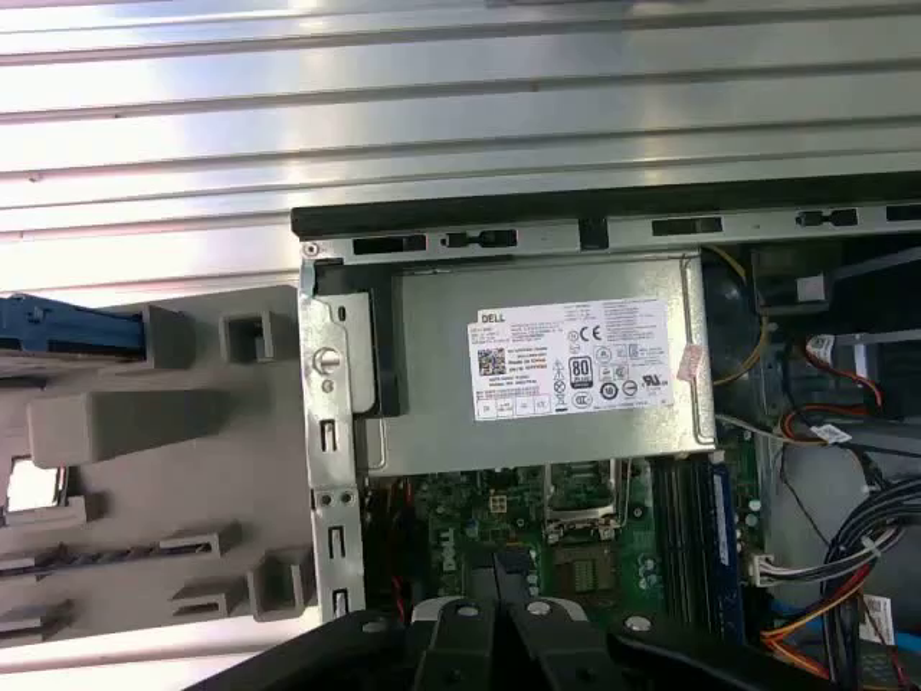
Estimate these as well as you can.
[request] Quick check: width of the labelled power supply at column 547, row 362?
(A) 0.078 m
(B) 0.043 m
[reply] (A) 0.078 m
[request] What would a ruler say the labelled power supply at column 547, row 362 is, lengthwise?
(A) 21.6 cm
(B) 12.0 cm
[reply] (B) 12.0 cm
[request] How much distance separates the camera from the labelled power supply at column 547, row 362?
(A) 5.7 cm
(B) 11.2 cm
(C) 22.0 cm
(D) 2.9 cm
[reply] (C) 22.0 cm
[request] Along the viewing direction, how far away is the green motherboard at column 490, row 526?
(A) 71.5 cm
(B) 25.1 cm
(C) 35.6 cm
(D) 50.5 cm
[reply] (C) 35.6 cm
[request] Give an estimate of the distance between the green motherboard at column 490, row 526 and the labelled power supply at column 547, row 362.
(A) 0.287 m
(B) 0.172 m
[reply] (B) 0.172 m
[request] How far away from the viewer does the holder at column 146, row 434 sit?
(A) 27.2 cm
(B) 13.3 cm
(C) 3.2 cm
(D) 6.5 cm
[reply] (A) 27.2 cm
